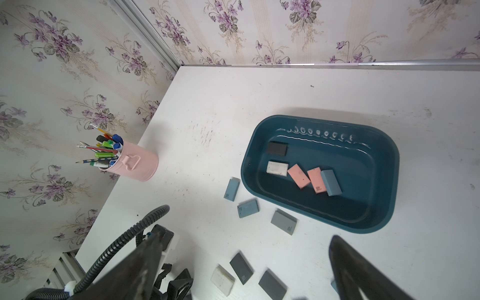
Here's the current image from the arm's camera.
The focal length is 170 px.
Of the blue eraser at column 334, row 191 or the dark eraser at column 244, row 272, which one would someone be wrong to call the one on the left in this photo?
Options: the blue eraser | the dark eraser
Answer:
the blue eraser
If you pan a magnifier downward starting at the photo's top edge, which of the dark eraser at column 244, row 272 or the blue eraser at column 334, row 191 does it pass over first?
Options: the dark eraser | the blue eraser
Answer:
the blue eraser
To bring the blue eraser at column 334, row 191 horizontally closer to the blue-grey eraser at column 230, row 192, is moving it rightward in the image the wrong way?
Options: yes | no
Answer:
yes
